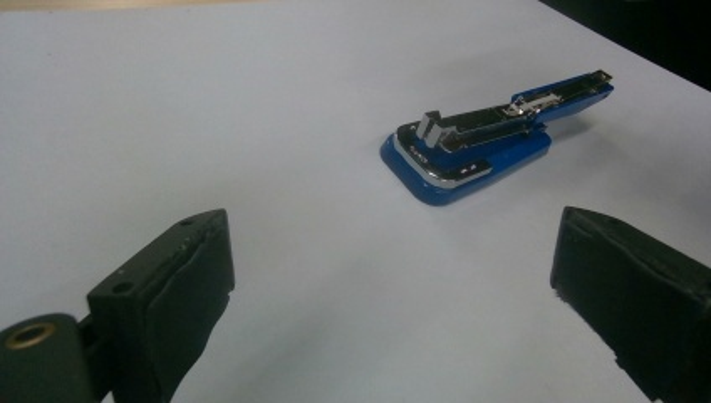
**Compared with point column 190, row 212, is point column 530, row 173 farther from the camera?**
Yep

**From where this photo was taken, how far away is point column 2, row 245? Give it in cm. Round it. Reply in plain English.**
The camera is separated from point column 2, row 245 by 15cm.

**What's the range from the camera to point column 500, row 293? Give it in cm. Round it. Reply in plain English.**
Looking through the camera, point column 500, row 293 is about 18cm away.

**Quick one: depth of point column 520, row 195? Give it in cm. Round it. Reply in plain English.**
The depth at point column 520, row 195 is 24cm.

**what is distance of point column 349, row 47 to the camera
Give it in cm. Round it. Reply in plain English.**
From the viewpoint of this photo, point column 349, row 47 is 32cm away.

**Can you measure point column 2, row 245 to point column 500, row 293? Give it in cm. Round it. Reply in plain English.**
Measured point to point, point column 2, row 245 and point column 500, row 293 are 22cm apart.

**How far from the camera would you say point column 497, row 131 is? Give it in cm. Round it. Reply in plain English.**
The range from the camera to point column 497, row 131 is 24cm.

